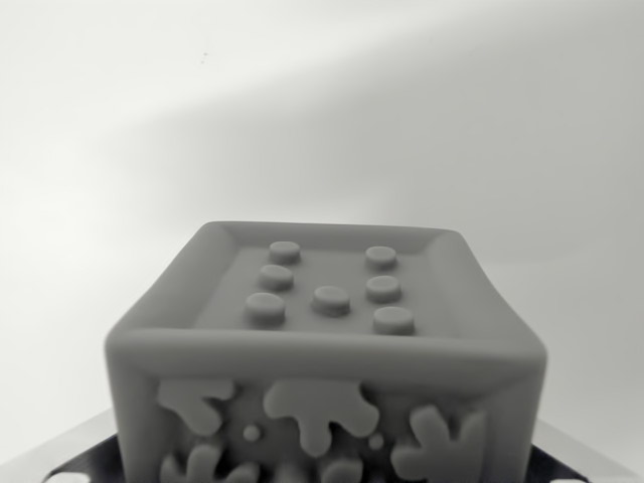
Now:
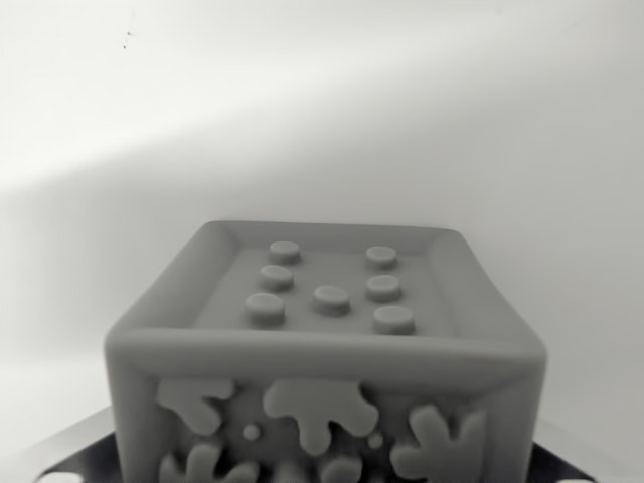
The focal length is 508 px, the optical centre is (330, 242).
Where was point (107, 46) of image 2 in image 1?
[193, 62]
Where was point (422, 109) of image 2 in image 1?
[384, 100]
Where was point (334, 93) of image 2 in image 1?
[330, 90]
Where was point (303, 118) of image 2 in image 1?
[311, 105]
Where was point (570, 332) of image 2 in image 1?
[481, 244]
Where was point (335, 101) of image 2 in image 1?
[331, 95]
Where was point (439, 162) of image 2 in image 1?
[395, 133]
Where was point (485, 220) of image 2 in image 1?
[425, 170]
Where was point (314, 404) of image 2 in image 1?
moved
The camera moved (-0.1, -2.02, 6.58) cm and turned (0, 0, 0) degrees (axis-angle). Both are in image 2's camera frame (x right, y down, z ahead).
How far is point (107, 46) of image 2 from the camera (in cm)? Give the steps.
Same point in image 1: (193, 62)
Lens distortion: small
Without the rotation = (193, 62) rotated by (0, 0, 0) degrees = (193, 62)
Parallax in x = 193 - 107 = 86 px
Pixels from centre = 193 - 330 = -137 px
Depth = (focal length * move right - pixels from centre * move ahead) / parallax = (508 * (-0.1) - (-137) * 6.58) / 86 = (-50.8 - (-901.46)) / 86 = 850.66 / 86 = 9.9 cm
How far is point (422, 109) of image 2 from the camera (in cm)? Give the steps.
Same point in image 1: (384, 100)
Lens distortion: small
Without the rotation = (384, 100) rotated by (0, 0, 0) degrees = (384, 100)
Parallax in x = 384 - 422 = -38 px
Pixels from centre = 384 - 330 = 54 px
Depth = (focal length * move right - pixels from centre * move ahead) / parallax = (508 * (-0.1) - 54 * 6.58) / (-38) = (-50.8 - 355.32) / (-38) = -406.12 / (-38) = 10.7 cm
